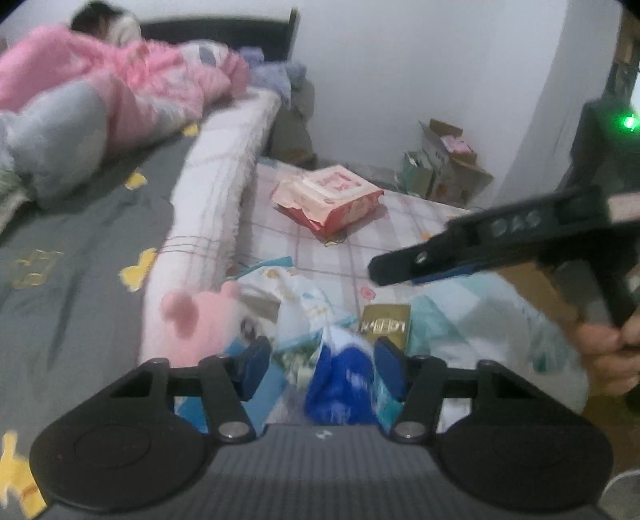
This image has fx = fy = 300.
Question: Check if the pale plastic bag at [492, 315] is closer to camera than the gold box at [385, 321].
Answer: yes

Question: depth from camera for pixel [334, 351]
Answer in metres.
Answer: 0.216 m

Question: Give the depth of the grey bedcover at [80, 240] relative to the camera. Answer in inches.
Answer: 10.9 in

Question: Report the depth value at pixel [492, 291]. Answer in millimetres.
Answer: 268 mm

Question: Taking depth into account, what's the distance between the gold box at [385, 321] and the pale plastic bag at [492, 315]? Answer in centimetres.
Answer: 11.0 cm

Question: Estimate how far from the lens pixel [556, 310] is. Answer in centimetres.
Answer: 26.9 cm

